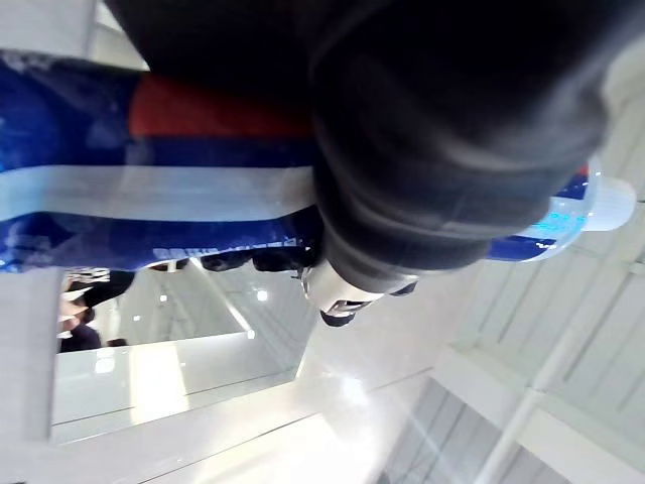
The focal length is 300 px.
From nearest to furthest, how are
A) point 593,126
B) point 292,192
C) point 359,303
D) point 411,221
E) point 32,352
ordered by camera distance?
point 593,126 < point 411,221 < point 292,192 < point 359,303 < point 32,352

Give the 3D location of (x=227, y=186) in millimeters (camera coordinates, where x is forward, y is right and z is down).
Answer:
(96, -32, -21)

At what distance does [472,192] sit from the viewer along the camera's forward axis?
0.07 m

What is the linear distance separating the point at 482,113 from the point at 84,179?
105 millimetres

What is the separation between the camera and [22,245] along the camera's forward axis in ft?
0.31

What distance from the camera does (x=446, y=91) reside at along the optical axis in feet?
0.18

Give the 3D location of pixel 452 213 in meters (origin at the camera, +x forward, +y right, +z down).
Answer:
(0.072, 0.029, -0.010)

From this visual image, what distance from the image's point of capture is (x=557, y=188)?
69mm

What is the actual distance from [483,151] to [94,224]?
111 mm

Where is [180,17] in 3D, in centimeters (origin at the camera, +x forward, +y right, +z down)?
(6.7, -3.2, -5.1)

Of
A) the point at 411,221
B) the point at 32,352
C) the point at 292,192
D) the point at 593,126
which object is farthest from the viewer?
the point at 32,352

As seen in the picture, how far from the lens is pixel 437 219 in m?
0.07

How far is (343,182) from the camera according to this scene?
0.08 meters

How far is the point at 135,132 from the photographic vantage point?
0.08 metres

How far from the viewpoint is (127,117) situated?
0.08 metres

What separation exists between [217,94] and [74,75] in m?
0.03

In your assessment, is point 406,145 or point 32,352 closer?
point 406,145

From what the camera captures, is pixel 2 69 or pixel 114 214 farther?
pixel 114 214

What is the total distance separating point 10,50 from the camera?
70mm

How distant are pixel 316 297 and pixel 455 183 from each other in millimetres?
101

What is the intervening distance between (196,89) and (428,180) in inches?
2.61
